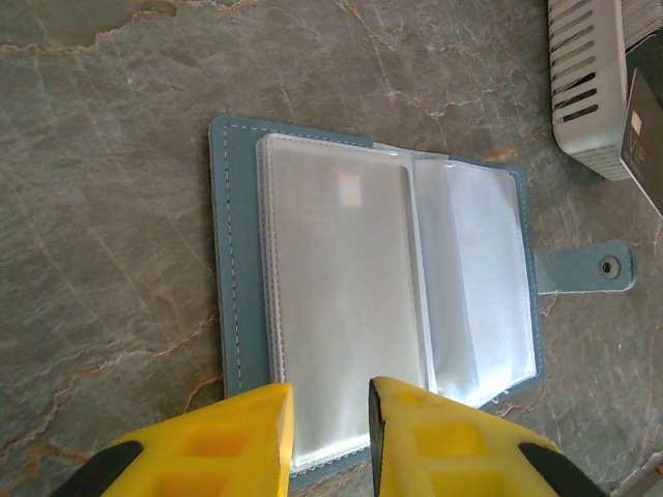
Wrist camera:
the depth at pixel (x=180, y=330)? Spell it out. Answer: Ten centimetres.
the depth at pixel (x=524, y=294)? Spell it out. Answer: Nineteen centimetres.
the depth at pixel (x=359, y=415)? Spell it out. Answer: Twelve centimetres.
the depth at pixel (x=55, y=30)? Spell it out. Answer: Ten centimetres.
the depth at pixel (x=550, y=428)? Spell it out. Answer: Twenty centimetres.
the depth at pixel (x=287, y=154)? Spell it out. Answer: Twelve centimetres.
